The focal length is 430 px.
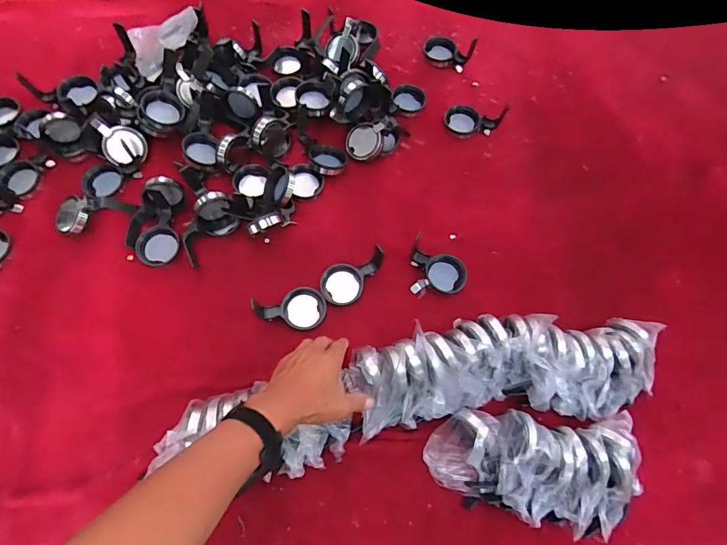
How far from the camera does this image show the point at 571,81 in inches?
34.61

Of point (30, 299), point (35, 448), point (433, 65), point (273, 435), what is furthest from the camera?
point (433, 65)

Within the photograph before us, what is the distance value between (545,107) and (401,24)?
359mm

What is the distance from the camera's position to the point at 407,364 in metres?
0.616

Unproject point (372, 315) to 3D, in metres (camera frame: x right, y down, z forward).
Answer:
(0.015, 0.072, 0.712)

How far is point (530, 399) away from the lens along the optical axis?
628 millimetres

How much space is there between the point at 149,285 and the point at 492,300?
1.843ft

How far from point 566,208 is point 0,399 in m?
0.940

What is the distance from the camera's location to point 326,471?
2.011 feet

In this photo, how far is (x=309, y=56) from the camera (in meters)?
0.786

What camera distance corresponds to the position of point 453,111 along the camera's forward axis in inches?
32.69

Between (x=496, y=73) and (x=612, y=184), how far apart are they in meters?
0.321

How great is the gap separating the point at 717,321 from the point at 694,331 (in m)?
0.044

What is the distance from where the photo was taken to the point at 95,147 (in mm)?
730

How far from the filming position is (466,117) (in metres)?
0.827

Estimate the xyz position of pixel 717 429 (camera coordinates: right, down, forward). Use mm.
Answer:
(522, 231, 630)

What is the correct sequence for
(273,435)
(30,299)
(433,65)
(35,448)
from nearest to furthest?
(273,435), (35,448), (30,299), (433,65)

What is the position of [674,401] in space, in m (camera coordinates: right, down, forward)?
(0.483, 0.201, 0.664)

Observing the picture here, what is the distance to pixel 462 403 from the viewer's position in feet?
2.059

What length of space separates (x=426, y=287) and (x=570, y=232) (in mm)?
276

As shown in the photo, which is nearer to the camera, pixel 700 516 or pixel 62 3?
pixel 700 516

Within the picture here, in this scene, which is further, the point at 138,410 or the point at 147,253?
the point at 147,253
